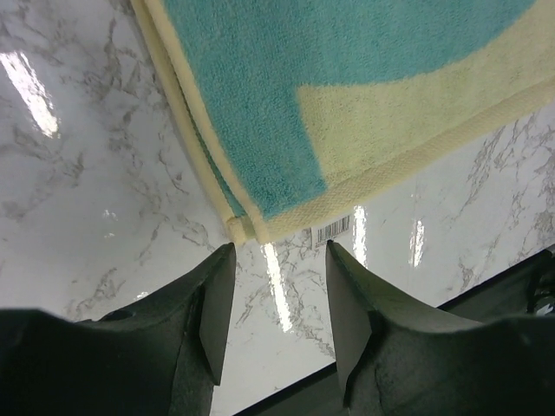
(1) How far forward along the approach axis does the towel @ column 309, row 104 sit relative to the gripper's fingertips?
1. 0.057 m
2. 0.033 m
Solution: 1. 0.057 m
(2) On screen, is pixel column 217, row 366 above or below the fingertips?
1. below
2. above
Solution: 1. below
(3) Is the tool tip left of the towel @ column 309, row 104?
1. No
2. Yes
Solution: 2. Yes
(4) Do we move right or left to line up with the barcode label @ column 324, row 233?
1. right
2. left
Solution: 1. right
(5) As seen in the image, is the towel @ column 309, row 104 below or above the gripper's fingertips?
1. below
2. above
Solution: 2. above
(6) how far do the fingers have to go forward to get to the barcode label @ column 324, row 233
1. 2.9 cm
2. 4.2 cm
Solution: 2. 4.2 cm
